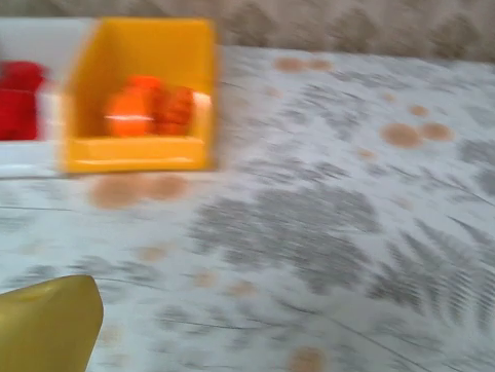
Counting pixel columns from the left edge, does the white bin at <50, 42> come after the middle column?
no
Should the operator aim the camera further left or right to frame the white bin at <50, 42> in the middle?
left
